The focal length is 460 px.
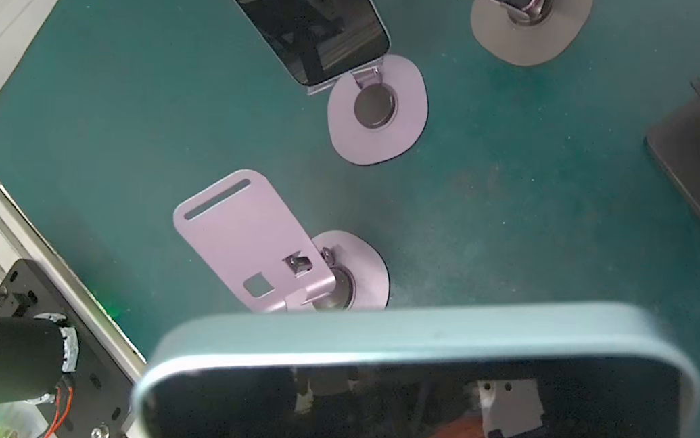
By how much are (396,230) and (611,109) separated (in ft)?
0.54

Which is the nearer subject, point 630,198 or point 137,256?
point 630,198

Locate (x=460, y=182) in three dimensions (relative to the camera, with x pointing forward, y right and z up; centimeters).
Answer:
(31.6, 8.1, 2.4)

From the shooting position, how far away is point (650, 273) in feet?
0.82

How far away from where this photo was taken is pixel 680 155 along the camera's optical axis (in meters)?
0.25

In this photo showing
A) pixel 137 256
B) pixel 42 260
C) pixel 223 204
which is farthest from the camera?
pixel 42 260

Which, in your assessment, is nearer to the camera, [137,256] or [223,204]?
[223,204]

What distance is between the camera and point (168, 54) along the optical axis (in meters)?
0.47

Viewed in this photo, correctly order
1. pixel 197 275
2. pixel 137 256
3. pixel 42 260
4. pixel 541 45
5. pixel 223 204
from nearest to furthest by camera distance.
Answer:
pixel 223 204, pixel 541 45, pixel 197 275, pixel 137 256, pixel 42 260

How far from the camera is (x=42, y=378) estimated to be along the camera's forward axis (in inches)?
15.94

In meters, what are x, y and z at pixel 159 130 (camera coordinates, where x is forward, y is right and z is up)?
(0.458, -0.169, 0.075)

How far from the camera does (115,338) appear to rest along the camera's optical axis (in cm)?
43.1

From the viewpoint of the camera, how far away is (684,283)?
24.1cm

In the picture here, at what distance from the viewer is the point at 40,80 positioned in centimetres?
54.8

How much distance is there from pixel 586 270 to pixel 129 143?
1.369 feet

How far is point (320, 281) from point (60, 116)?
38.7 cm

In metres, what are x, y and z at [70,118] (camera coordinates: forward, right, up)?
(0.515, -0.274, 0.093)

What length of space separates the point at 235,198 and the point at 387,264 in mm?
119

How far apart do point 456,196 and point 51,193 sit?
40.7cm

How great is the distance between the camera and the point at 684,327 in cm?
23.7

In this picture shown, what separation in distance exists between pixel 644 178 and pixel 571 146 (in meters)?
0.05

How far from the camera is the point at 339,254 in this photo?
0.35m

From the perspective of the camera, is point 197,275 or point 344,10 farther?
point 197,275
